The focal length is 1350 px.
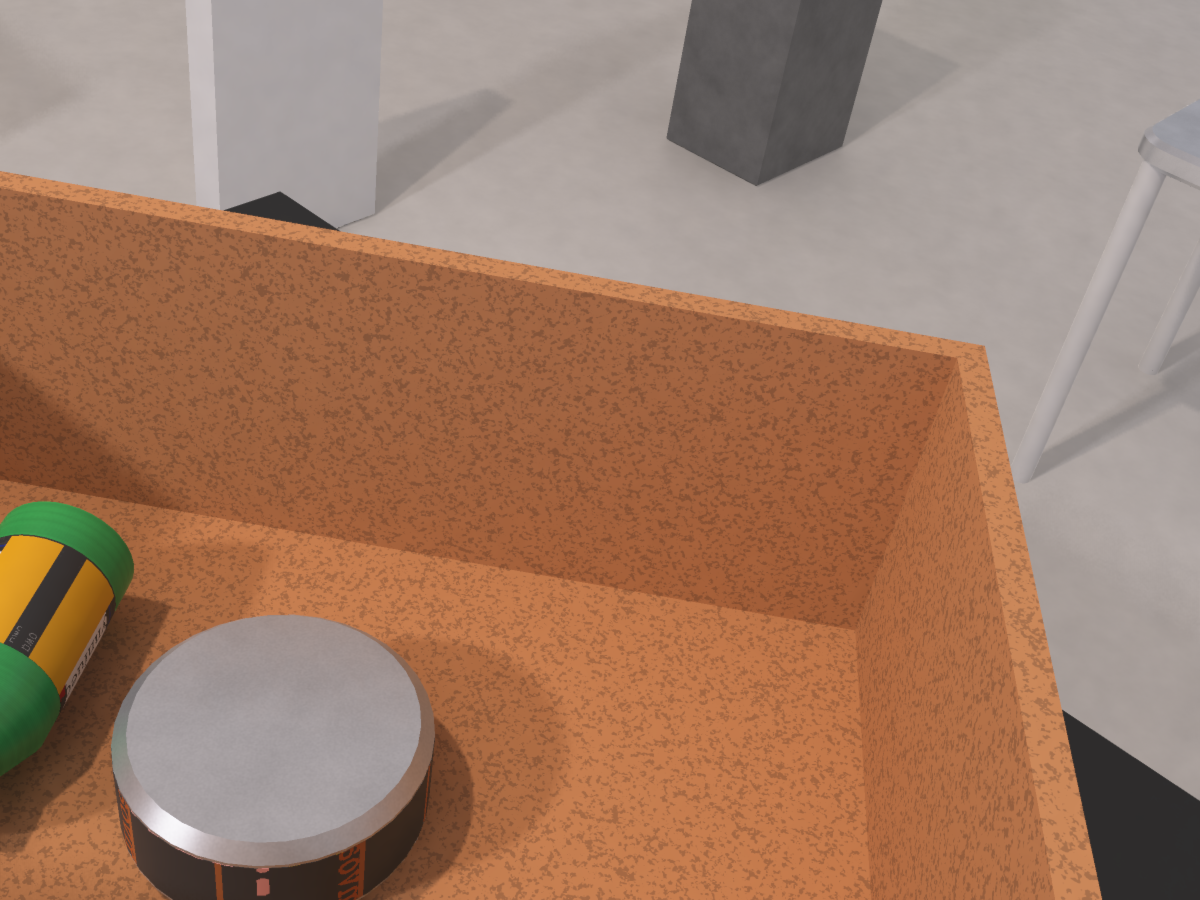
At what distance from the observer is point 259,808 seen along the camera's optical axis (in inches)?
13.42

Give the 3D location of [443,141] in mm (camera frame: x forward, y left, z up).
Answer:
(2154, 250, 493)

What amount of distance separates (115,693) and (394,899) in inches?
4.32

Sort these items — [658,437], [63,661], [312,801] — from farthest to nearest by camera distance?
[658,437], [63,661], [312,801]

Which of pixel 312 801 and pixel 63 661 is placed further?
pixel 63 661

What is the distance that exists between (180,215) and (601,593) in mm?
185

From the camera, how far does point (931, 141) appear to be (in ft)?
7.925

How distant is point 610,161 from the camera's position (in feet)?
7.157

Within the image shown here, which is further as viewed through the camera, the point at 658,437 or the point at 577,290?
the point at 658,437

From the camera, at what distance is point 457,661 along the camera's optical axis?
434 millimetres

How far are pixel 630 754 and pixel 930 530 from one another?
0.373 ft

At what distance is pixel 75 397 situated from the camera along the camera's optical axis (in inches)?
17.41

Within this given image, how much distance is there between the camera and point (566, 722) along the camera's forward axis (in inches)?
16.56

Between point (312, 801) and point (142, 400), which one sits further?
point (142, 400)

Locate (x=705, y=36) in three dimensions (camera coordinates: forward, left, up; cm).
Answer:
(213.0, -16.7, 65.3)

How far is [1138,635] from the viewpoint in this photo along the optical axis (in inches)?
58.39

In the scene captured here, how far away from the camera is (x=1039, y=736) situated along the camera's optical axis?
0.286 metres

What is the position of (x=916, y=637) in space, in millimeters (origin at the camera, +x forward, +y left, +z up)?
(387, -91, -54)

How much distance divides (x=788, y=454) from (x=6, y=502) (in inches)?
10.43

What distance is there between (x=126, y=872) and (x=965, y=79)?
2598mm

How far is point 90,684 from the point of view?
1.333ft

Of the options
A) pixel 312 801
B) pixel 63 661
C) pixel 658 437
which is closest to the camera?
pixel 312 801

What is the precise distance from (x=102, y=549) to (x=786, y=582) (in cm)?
22.0
